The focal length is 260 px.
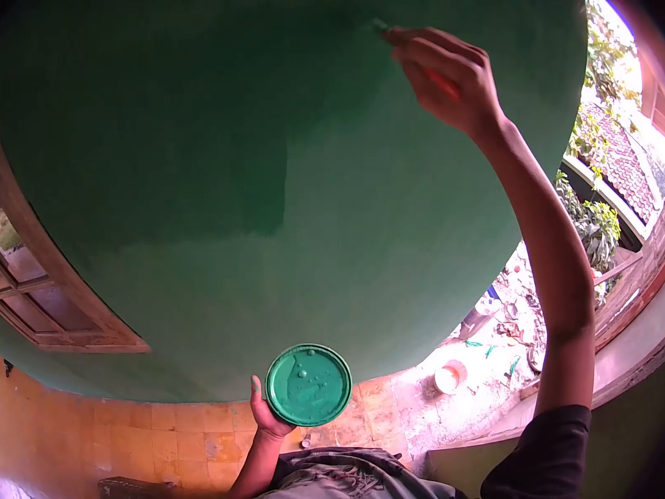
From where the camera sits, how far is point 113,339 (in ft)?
1.85

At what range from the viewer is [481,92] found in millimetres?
178

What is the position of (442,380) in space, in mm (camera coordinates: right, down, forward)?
(704, 798, 1332)

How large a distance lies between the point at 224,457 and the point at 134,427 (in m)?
0.66

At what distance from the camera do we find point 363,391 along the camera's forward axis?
4.563 ft

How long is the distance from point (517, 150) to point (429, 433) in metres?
1.64

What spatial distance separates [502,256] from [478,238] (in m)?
0.21

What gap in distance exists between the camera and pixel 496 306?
1.49 m

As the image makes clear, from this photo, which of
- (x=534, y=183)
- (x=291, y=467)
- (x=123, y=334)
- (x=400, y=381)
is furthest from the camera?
(x=400, y=381)

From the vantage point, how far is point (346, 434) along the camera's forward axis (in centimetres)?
119.1

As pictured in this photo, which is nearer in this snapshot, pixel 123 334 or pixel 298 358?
pixel 298 358

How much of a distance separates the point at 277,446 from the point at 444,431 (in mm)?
1375

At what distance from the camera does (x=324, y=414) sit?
0.43m

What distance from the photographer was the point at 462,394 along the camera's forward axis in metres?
1.35

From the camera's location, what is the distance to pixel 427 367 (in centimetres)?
153.8

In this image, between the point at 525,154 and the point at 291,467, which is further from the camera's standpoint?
the point at 291,467

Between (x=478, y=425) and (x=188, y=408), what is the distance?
1881 millimetres

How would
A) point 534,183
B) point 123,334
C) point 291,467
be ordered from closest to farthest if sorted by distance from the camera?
point 534,183 → point 291,467 → point 123,334

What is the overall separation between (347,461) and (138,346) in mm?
746

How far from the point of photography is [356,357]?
1.01 m

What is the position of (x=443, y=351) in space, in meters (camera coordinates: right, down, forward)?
(0.809, 0.713, 1.598)

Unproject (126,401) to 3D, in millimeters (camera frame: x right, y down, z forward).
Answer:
(-1355, 1014, 1046)

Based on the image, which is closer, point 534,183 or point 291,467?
point 534,183
